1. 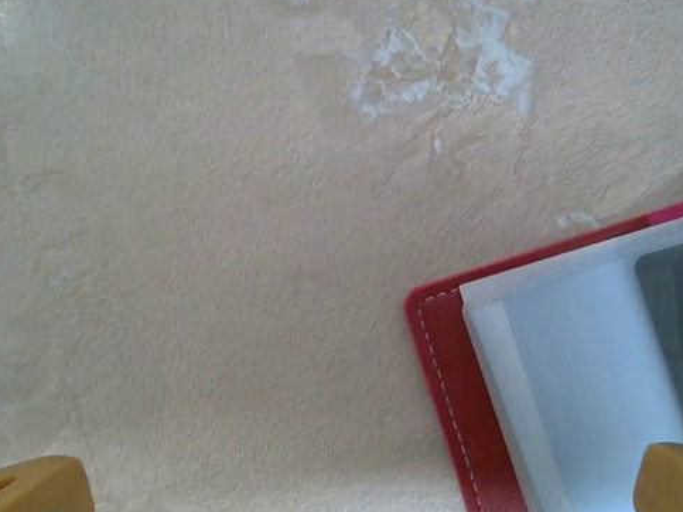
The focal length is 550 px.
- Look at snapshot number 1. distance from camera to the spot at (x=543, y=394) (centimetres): 12
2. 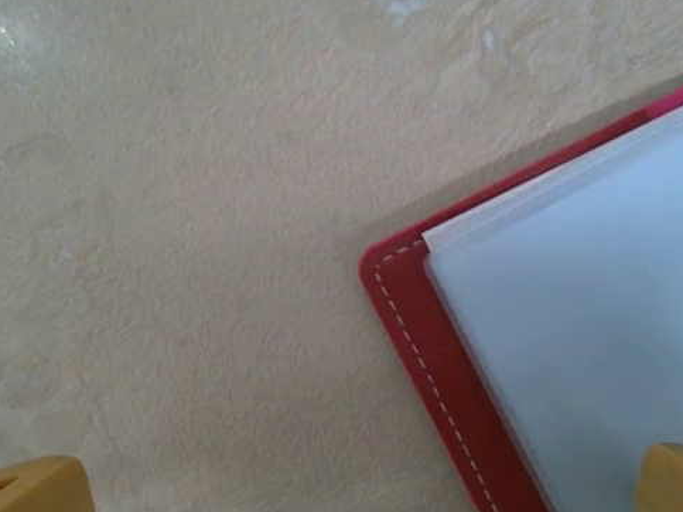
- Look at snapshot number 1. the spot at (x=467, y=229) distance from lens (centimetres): 13
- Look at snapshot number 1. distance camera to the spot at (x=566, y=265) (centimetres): 12
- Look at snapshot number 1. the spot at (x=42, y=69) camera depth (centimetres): 14
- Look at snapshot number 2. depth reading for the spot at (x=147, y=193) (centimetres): 11
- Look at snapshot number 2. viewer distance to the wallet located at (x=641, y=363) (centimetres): 10
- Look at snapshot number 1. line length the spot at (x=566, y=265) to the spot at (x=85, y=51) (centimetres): 12
